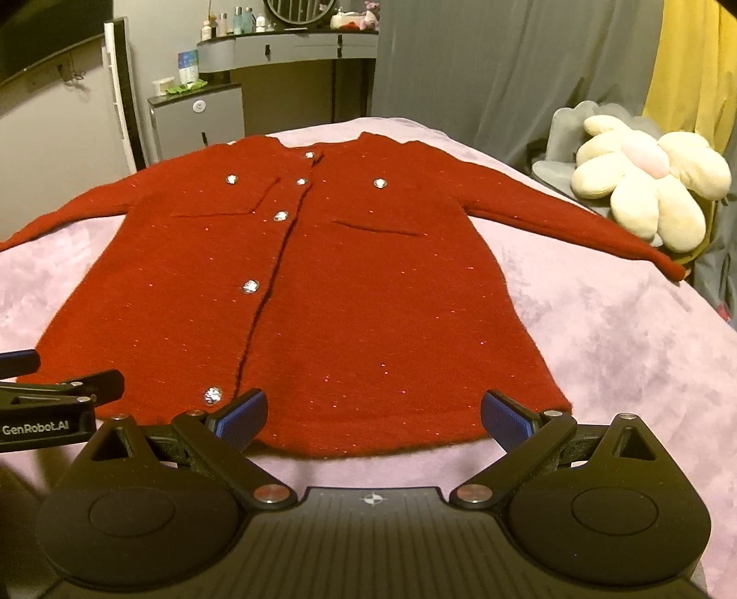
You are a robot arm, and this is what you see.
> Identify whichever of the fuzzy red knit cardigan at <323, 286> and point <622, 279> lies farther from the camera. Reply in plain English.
Point <622, 279> sits farther back.
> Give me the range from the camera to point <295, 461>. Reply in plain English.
Looks like 211 millimeters.
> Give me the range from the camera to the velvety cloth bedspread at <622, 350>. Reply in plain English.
Around 284 millimeters.
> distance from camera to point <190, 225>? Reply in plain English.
Roughly 366 millimeters.
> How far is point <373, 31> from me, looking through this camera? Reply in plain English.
1418 millimeters or so.
